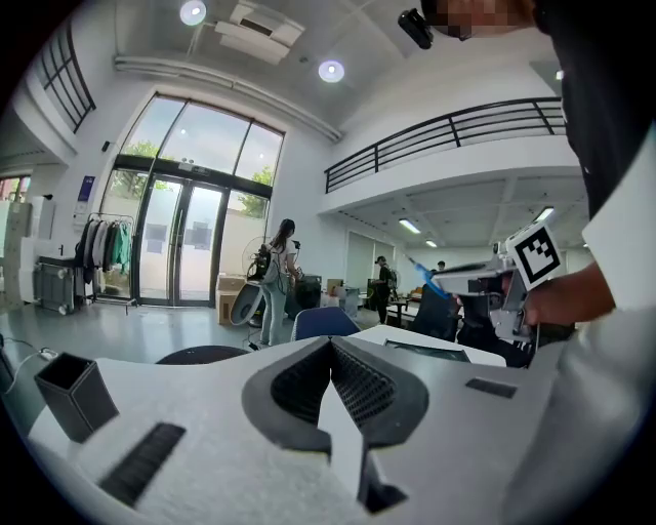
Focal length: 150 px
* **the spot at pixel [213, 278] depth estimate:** 8.8 feet
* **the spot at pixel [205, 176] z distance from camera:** 7.8 feet
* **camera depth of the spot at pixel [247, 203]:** 10.0 feet
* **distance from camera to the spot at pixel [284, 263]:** 5.4 feet
